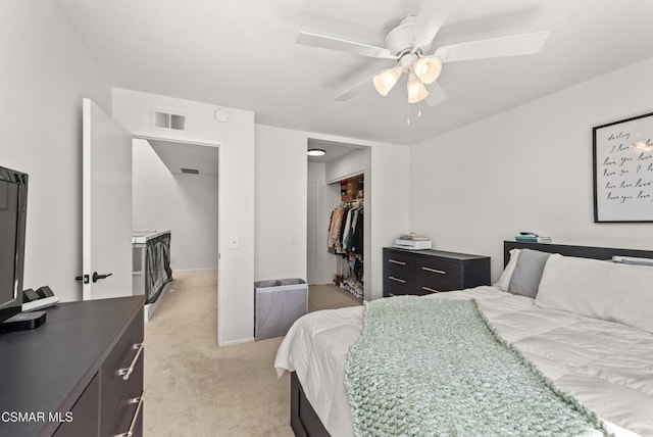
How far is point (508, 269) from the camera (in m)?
2.336
